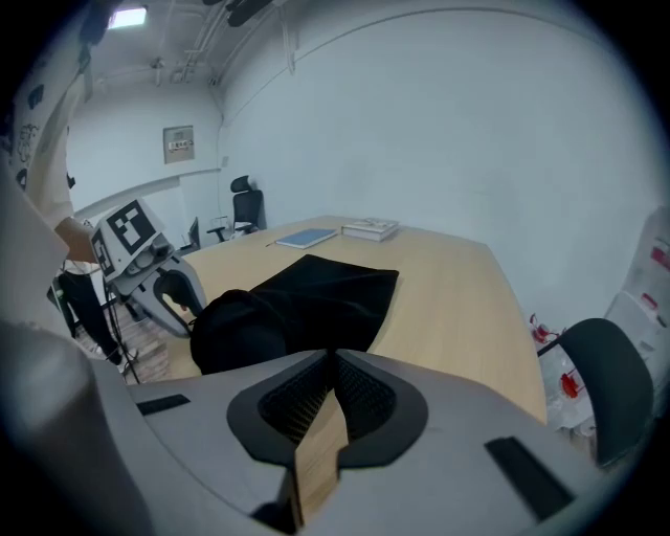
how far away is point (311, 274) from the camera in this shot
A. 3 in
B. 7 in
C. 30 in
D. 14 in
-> D
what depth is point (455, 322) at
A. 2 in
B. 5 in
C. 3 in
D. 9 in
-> D
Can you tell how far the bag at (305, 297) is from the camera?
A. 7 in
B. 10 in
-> B
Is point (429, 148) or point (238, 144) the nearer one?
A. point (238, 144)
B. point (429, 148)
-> B
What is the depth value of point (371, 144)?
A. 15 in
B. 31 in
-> B
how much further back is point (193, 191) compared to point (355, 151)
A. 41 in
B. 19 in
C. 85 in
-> A
